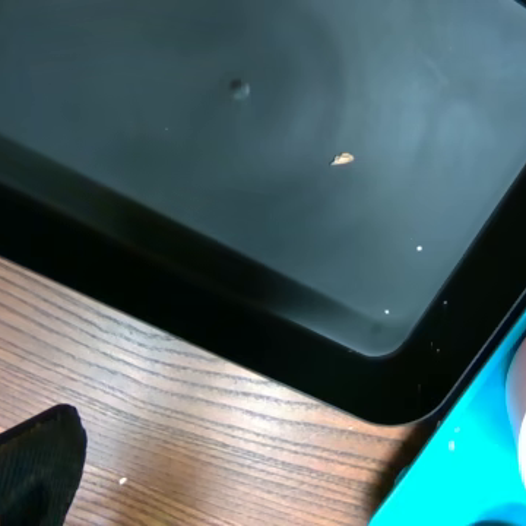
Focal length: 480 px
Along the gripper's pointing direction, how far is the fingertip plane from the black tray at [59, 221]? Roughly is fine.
The forward distance from the fingertips along the approach axis to the black tray at [59, 221] is 12 centimetres.

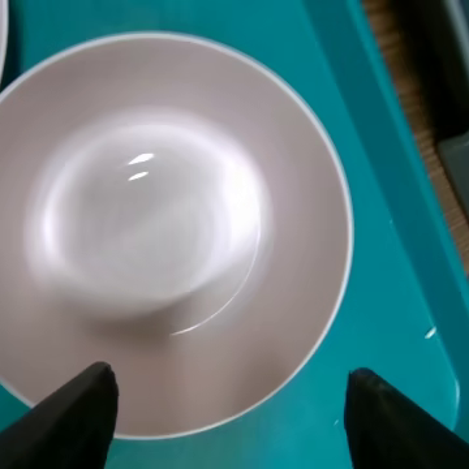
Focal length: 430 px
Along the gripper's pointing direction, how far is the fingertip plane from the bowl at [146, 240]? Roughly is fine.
The forward distance from the fingertips along the approach axis to the bowl at [146, 240] is 8 centimetres.

